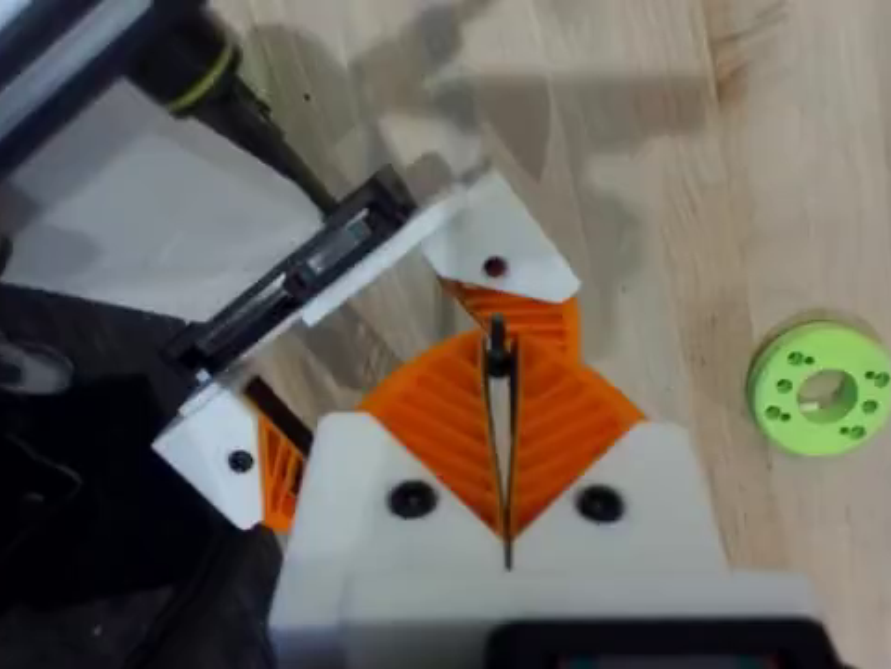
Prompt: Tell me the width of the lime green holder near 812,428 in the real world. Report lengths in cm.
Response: Close to 8.7 centimetres.

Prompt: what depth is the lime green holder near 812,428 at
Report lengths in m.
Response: That's 0.437 metres.

